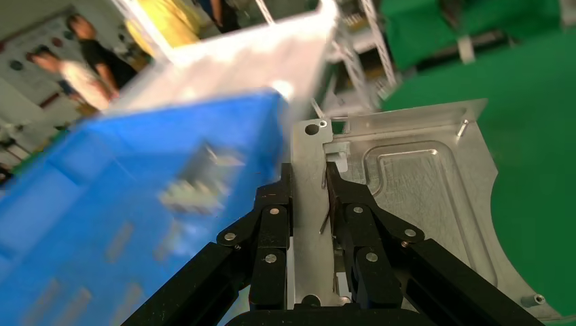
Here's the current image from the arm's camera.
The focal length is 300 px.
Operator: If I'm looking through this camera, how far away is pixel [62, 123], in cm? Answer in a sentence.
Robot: Pixel [62, 123] lies at roughly 391.9 cm from the camera.
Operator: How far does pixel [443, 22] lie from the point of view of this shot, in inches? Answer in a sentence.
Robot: Pixel [443, 22] appears at a camera distance of 47.5 in.
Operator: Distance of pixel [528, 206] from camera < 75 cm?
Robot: yes
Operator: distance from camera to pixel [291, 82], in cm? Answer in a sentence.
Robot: Measured from the camera, pixel [291, 82] is 49.9 cm away.
